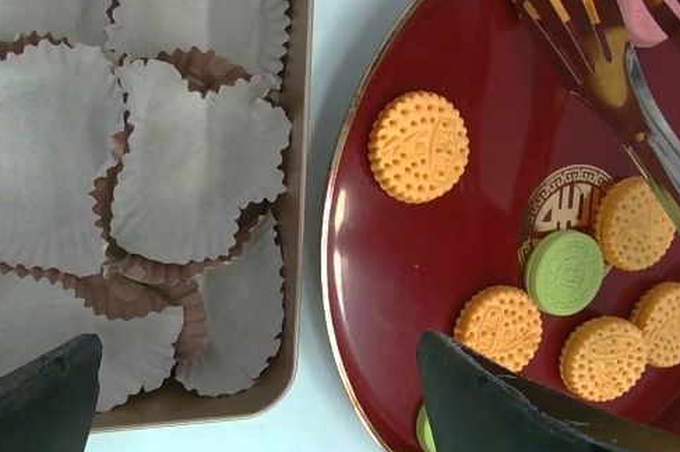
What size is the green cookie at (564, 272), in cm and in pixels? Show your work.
Real size ≈ 4.4 cm
Edges: (564, 230), (564, 314)
Size in the image = 314 - 230 = 84 px
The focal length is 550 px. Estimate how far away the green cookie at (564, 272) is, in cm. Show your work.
Distance = focal length · real size / size in the image = 550 · 4.4 / 84 = 28.8 cm
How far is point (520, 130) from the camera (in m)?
0.263
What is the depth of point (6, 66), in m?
0.187
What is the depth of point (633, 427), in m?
0.083
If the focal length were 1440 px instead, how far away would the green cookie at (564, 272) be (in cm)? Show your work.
Distance = focal length · real size / size in the image = 1440 · 4.4 / 84 = 75.4 cm
